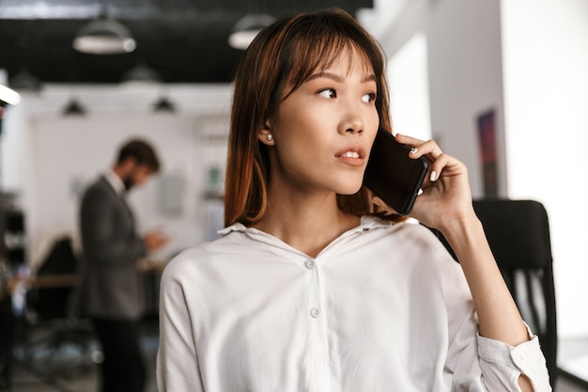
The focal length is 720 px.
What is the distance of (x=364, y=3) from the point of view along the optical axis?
7734 millimetres

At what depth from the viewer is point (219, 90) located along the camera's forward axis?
12.3 meters

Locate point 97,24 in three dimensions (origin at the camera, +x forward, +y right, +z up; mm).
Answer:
(5809, -1577, 1370)

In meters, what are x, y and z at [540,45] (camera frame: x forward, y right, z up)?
(4.12, 1.40, 0.86)

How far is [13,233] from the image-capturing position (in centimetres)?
958

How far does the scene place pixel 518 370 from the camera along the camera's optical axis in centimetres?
123

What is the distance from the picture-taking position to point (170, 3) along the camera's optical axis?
8008 mm

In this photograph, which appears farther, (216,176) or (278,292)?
(216,176)

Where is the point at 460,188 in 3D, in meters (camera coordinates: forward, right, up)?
(1.35, 0.31, 0.01)

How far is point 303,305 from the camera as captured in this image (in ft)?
4.53

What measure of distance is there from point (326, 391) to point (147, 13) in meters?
7.72

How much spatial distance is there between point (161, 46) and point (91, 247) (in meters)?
6.27

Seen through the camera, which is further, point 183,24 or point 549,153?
point 183,24

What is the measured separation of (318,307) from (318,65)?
46 centimetres

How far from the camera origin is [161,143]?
12.2 meters

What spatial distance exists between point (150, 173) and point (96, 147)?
26.7 ft

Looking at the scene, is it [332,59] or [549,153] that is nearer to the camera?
[332,59]

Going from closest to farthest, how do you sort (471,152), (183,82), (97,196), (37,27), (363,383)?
(363,383) → (97,196) → (471,152) → (37,27) → (183,82)

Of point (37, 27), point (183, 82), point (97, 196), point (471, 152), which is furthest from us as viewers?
point (183, 82)

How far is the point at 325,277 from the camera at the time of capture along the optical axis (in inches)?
55.0

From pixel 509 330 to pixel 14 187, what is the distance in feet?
34.7

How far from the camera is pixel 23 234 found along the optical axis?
9.87m

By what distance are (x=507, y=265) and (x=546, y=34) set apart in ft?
9.38
